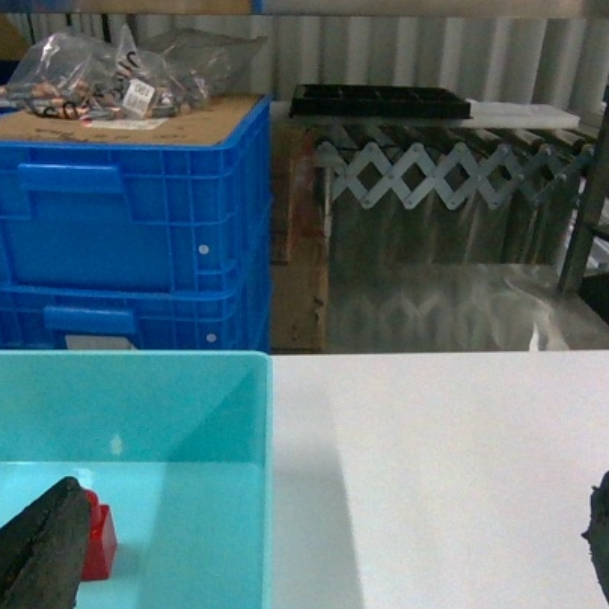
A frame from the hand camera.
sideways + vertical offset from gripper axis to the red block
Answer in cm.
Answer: Left: 12.2 centimetres, then down: 22.2 centimetres
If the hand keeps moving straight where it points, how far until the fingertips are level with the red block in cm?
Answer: Roughly 18.8 centimetres
